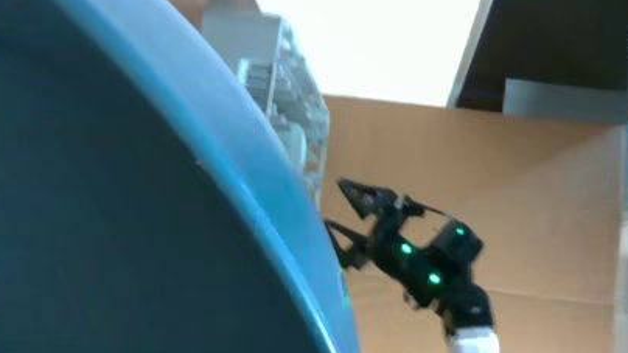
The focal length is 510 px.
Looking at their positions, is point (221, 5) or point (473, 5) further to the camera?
point (473, 5)

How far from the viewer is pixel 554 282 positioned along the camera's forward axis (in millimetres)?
1074

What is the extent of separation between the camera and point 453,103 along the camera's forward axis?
1370 mm

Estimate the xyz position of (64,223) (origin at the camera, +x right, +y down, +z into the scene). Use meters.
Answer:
(-0.057, 0.011, 0.120)

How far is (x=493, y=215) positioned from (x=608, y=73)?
81.73 inches

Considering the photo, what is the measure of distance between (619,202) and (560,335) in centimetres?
33.5

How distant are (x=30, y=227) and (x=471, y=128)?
3.820ft

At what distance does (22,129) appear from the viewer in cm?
11.4

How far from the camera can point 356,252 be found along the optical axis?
0.750 meters

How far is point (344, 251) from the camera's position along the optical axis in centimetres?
77.5

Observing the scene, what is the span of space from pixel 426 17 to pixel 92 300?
1009mm

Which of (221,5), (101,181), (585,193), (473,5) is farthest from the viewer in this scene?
(585,193)

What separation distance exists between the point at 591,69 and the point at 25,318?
3.061 meters

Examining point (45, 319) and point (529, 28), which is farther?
point (529, 28)

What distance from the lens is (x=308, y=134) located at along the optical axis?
1.024 meters

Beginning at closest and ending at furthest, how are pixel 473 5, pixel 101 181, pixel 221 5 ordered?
pixel 101 181 → pixel 221 5 → pixel 473 5

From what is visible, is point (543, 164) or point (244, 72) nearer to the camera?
point (244, 72)

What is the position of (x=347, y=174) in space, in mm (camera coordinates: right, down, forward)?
(81, -2, 1197)

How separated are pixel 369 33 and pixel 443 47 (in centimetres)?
17.1

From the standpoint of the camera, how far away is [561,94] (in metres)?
2.725

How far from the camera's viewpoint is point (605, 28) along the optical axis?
2405 mm

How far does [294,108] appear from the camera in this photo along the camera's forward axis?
849 mm

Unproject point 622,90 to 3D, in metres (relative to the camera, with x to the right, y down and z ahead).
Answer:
(1.721, -0.480, 2.712)
